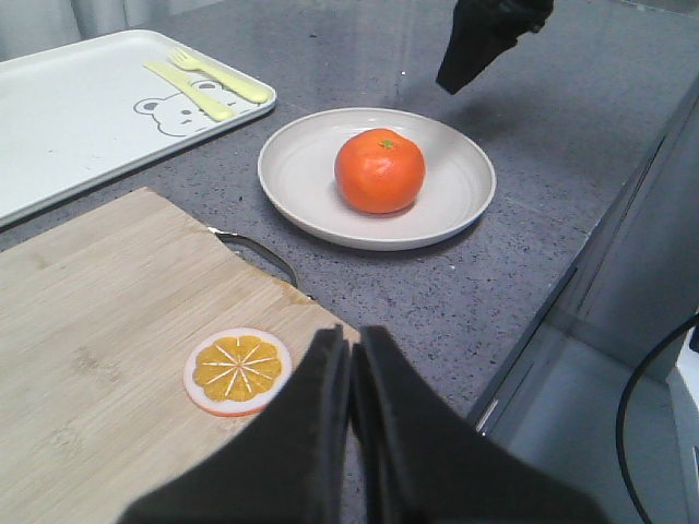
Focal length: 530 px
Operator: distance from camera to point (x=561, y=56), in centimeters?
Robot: 72.7 centimeters
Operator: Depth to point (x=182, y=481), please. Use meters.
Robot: 0.064 meters
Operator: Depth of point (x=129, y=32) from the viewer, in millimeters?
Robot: 674 millimeters
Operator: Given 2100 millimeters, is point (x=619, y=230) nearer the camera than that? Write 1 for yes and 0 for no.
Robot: 1
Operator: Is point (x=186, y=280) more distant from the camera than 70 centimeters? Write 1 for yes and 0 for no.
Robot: 0
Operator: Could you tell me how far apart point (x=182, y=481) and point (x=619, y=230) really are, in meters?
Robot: 1.248 meters
